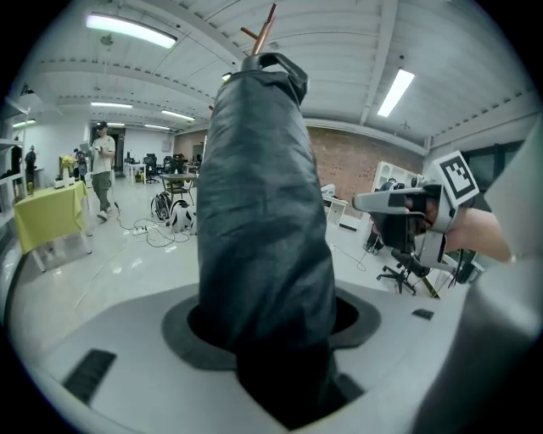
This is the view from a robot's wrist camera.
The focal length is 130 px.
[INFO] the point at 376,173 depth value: 2.5m
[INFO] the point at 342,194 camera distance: 3.0m
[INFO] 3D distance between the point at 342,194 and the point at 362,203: 3.4m
